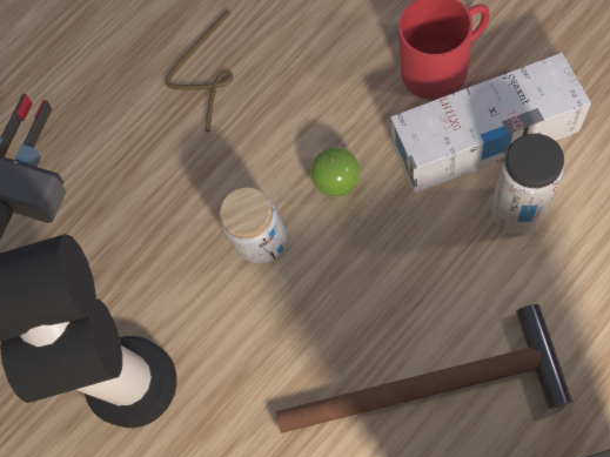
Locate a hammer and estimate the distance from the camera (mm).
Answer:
[447, 380], 832 mm

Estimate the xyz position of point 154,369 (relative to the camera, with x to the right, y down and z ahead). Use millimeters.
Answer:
(-169, 159, 871)

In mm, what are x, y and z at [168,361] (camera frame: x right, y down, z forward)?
(-155, 151, 881)

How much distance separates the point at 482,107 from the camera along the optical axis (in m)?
0.89

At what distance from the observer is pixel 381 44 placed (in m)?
1.02

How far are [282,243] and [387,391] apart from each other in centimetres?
21.4

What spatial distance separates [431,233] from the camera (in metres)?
0.92

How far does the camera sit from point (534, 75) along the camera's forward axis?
894 mm

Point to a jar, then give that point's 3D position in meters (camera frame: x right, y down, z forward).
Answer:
(527, 183), at (0.222, -0.045, 0.772)

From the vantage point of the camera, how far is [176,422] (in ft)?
2.89

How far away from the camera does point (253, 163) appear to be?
0.98 metres

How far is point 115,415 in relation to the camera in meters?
0.86

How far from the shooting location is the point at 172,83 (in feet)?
3.39
